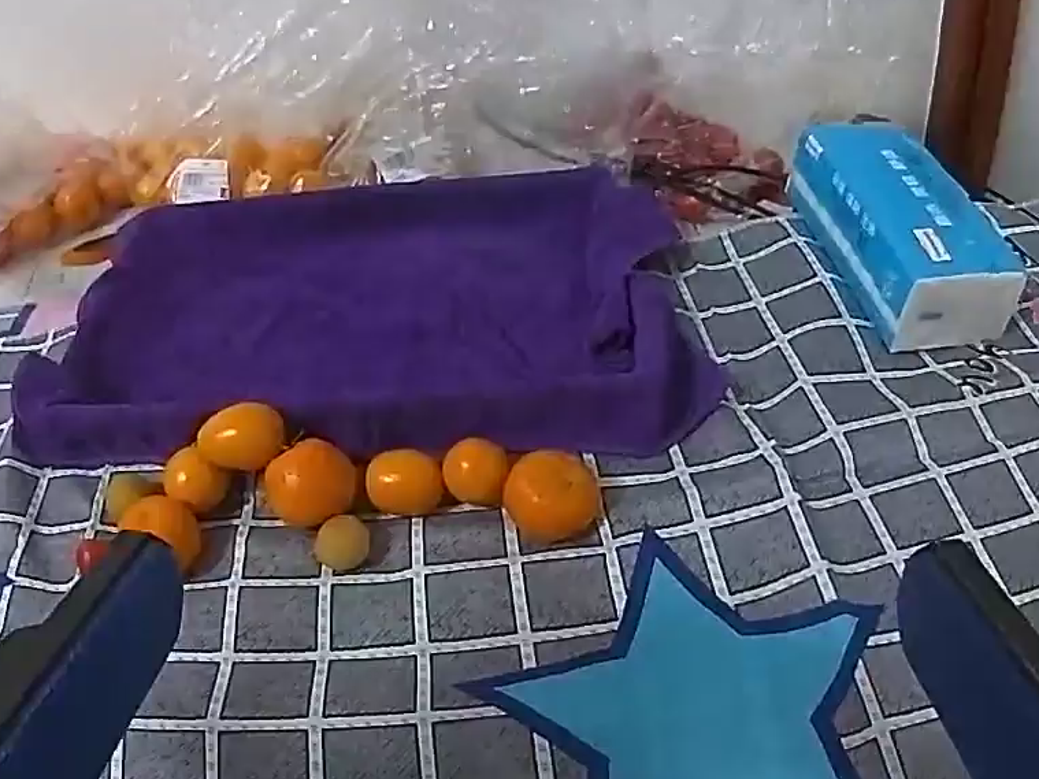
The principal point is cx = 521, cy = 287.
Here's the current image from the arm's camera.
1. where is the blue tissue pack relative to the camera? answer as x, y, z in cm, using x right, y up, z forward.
(20.1, 2.5, 42.4)
